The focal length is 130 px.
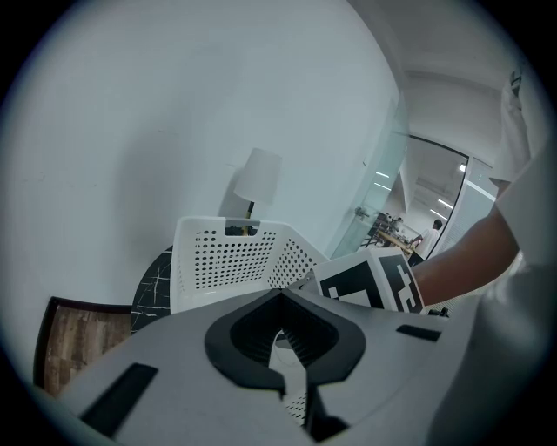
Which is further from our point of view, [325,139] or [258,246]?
[325,139]

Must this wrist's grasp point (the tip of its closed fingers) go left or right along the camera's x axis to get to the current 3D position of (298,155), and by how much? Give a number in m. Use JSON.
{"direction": "right", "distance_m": 0.094}

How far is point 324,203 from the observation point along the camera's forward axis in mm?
932

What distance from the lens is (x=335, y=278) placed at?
3.67 inches

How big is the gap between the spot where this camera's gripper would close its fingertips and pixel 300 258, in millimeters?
201

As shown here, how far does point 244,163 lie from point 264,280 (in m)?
0.471

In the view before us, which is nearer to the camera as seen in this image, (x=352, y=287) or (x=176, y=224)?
(x=352, y=287)

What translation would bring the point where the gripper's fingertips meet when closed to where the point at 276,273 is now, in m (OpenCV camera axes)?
(-0.015, 0.089, 0.256)

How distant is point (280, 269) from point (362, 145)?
1.116 metres

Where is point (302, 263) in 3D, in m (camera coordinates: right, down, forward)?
(0.056, 0.093, 0.299)

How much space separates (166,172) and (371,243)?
159.47 inches

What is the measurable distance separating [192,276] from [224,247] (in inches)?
4.01

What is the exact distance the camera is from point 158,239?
0.463 meters

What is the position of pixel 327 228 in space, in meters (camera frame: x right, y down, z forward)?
(0.435, 0.041, 1.122)

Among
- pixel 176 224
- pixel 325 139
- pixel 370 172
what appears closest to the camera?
pixel 176 224

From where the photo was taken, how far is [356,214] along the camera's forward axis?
1096 mm

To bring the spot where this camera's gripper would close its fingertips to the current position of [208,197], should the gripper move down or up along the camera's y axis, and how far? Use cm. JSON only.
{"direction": "up", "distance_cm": 16.8}

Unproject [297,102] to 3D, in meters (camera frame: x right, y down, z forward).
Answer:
(0.088, -0.578, 0.485)

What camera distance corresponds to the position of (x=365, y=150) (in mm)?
893

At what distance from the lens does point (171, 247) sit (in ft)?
1.240

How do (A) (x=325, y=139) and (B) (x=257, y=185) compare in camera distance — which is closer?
(B) (x=257, y=185)

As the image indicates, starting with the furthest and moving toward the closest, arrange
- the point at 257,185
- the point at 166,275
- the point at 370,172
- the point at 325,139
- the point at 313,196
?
the point at 370,172
the point at 313,196
the point at 325,139
the point at 257,185
the point at 166,275

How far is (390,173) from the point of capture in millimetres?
1273

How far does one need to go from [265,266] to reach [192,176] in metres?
0.436

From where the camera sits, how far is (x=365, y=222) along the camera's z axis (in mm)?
1317

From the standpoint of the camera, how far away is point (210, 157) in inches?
17.47

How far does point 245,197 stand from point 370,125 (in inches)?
45.66
